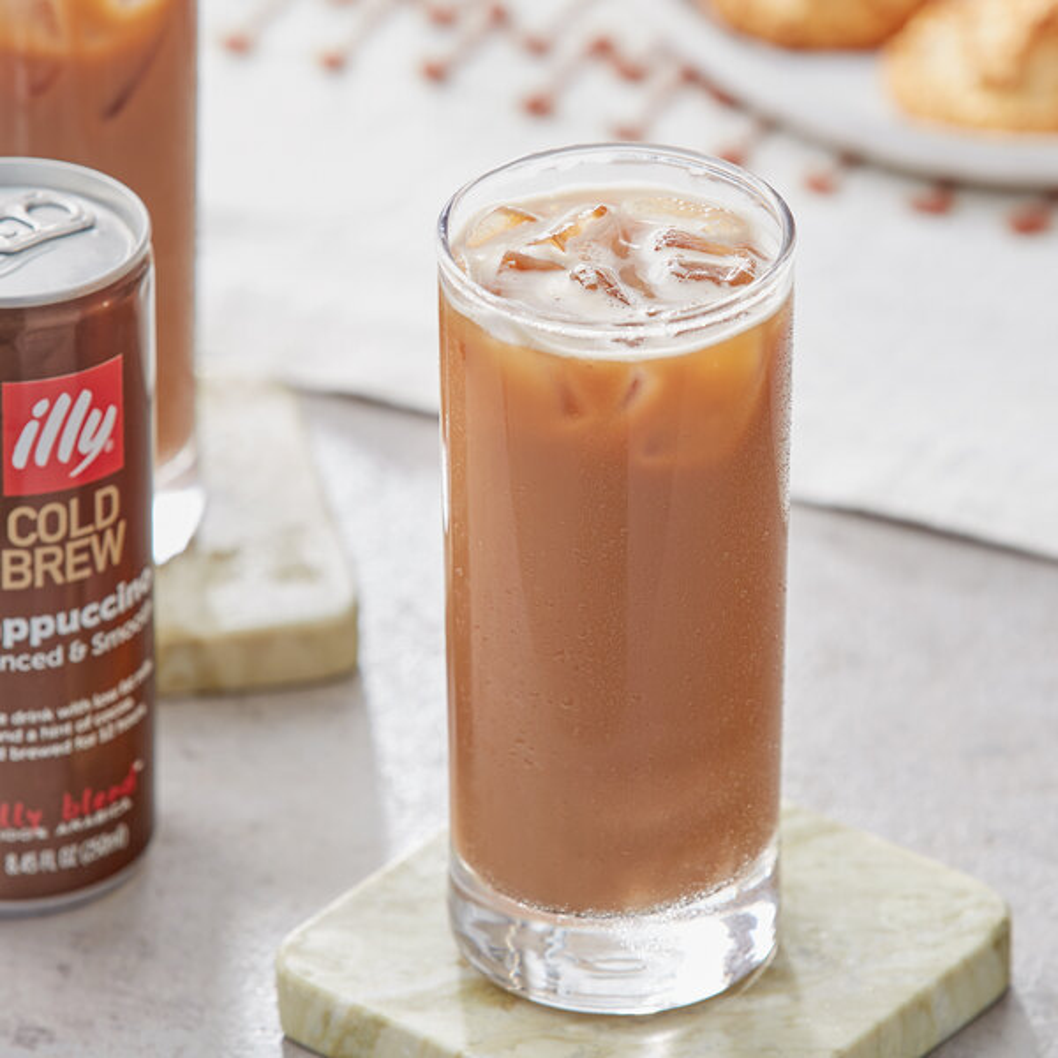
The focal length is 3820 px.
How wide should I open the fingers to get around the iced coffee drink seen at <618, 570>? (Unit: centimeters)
6.4
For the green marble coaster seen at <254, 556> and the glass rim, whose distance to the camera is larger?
green marble coaster
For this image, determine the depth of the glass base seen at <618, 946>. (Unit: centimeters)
75.9
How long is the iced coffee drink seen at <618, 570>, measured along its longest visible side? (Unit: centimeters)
16.4
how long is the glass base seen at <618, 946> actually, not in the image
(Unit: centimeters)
6.3
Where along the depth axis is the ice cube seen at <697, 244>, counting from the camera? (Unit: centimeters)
72.9
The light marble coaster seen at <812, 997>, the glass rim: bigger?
light marble coaster
